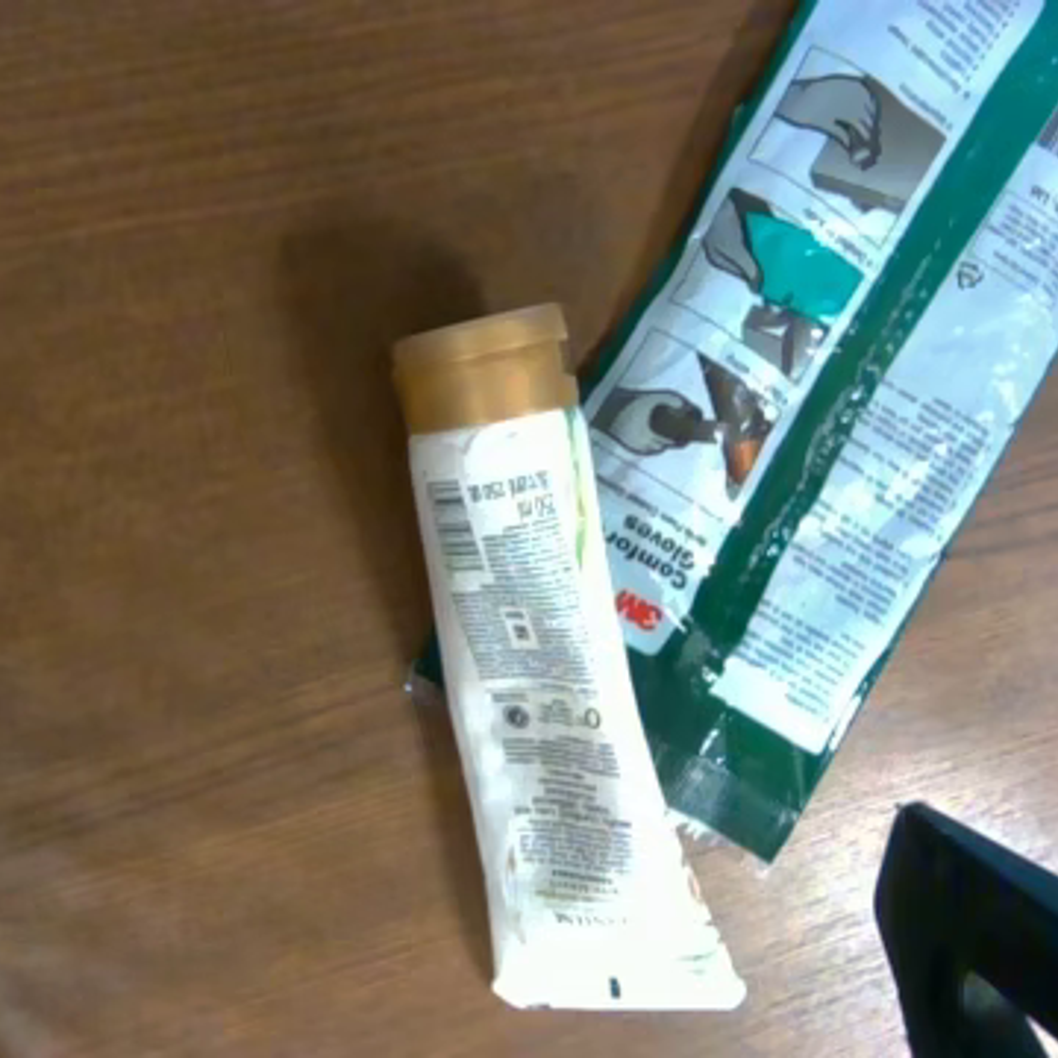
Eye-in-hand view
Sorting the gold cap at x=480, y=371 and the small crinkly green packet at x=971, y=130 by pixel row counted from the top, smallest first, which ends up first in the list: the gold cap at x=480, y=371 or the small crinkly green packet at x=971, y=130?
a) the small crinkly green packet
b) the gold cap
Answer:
a)
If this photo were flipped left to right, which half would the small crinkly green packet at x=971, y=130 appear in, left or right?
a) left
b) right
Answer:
a)
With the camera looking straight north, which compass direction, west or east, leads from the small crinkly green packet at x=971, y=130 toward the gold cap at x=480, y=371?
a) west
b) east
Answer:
a)
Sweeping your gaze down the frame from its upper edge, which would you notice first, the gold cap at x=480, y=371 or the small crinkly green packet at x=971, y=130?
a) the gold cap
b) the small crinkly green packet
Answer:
b)
